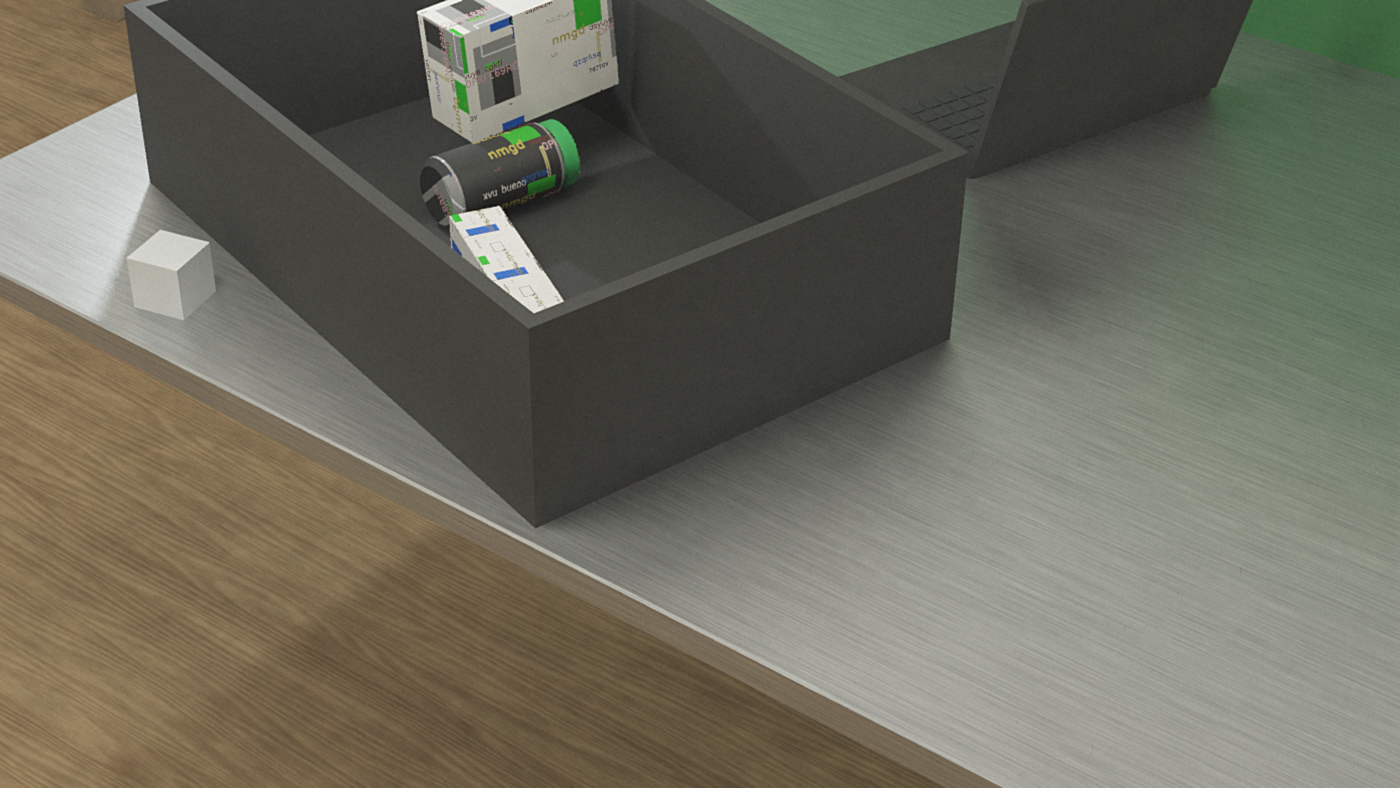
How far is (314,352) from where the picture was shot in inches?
67.33

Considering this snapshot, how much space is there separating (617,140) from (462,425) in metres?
0.495

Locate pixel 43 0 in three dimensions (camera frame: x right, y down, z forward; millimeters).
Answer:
(-1164, -698, 3866)

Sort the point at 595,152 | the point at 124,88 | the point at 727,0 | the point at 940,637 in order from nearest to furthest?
the point at 940,637 → the point at 595,152 → the point at 727,0 → the point at 124,88

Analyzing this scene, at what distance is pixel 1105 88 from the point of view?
1.967m

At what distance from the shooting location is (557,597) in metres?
2.588

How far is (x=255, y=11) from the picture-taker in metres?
1.887

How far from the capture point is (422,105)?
203.6cm

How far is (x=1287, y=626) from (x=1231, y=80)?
0.801 metres

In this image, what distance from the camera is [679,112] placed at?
1914 millimetres

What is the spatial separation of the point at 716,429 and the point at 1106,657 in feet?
1.122

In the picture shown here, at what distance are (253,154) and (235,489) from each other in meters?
1.106

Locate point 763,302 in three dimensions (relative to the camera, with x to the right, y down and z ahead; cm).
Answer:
(4.6, -6.6, 157.6)

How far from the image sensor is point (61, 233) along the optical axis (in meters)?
1.847

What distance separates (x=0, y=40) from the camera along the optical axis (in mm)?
3737

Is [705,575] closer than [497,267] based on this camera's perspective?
Yes

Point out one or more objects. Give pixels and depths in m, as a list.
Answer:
- laptop [1059,74]: 1.905 m
- box [514,59]: 1.841 m

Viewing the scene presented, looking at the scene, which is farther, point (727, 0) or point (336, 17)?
point (727, 0)
